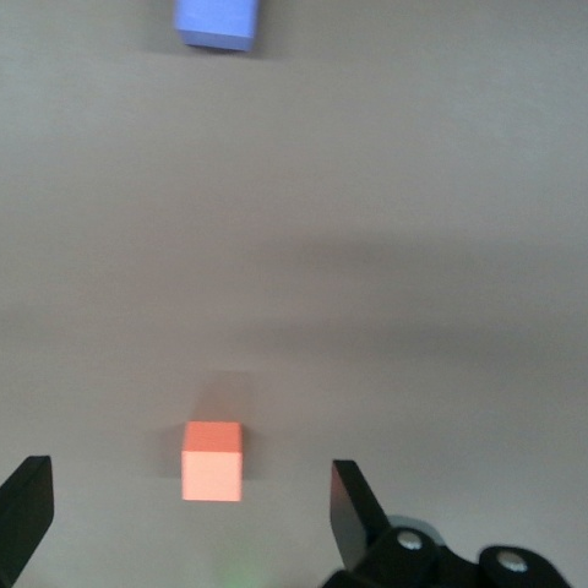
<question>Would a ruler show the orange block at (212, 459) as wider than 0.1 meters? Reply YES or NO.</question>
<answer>NO</answer>
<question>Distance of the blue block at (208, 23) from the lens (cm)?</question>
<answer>The blue block at (208, 23) sits about 37.2 centimeters away.</answer>
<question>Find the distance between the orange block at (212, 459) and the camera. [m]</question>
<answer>Estimated at 0.501 meters.</answer>
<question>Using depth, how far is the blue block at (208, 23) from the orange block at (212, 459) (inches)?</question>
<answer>Estimated: 16.1 inches.</answer>
